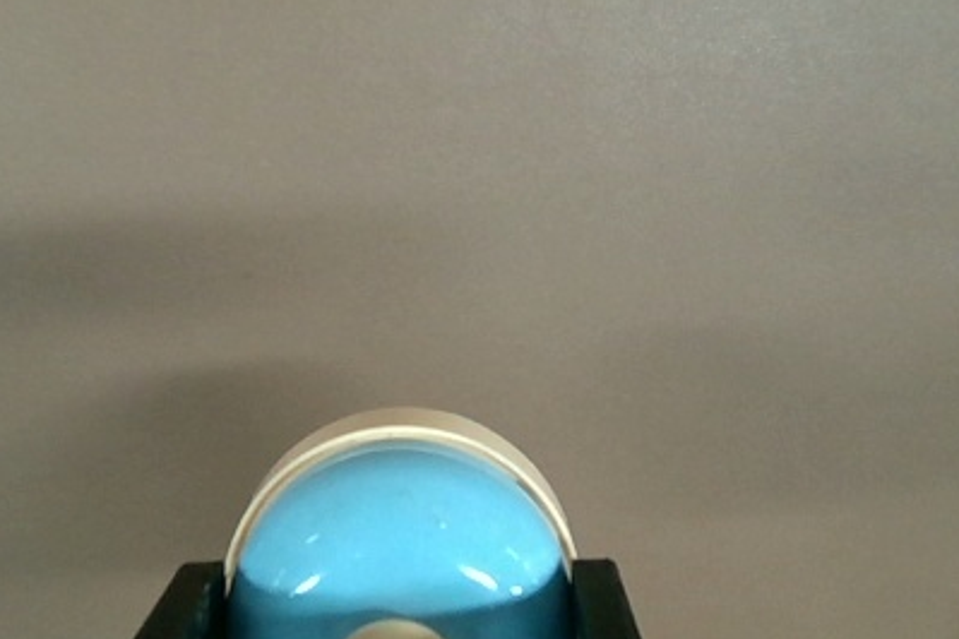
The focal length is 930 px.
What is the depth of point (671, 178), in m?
0.30
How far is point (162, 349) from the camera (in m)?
0.29
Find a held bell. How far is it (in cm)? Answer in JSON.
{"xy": [400, 628], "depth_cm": 13.3}
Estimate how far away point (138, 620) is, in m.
0.31
